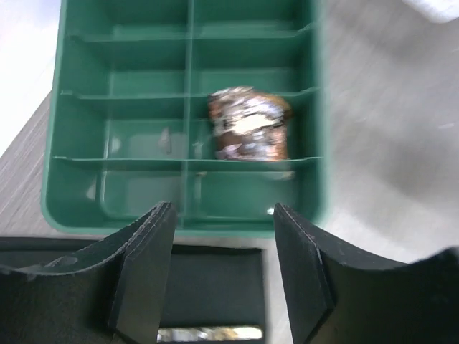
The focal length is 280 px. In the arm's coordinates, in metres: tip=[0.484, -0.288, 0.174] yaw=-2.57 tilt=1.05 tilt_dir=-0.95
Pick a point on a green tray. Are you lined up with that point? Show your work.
Green tray: at (140, 64)
Spot straight below the gripper: (237, 215)
Gap right in the picture ~ -0.105 m
Gap up in the picture ~ 0.165 m
Picture right, in the arm's axes = (cos(yaw), sin(yaw)) = (cos(-2.57), sin(-2.57)) = (-0.841, -0.541)
Picture up, in the arm's axes = (-sin(yaw), cos(yaw)) = (0.541, -0.841)
Move = gap right * picture right + gap up * picture up = -0.105 * (-0.841, -0.541) + 0.165 * (0.541, -0.841) = (0.178, -0.082) m
Target = tip + move = (0.484, -0.288) + (0.178, -0.082) = (0.662, -0.370) m
Length of the move = sqrt(0.178**2 + (-0.082)**2) = 0.196 m
Lined up (within 0.02 m)? 0.196 >= 0.02, so no
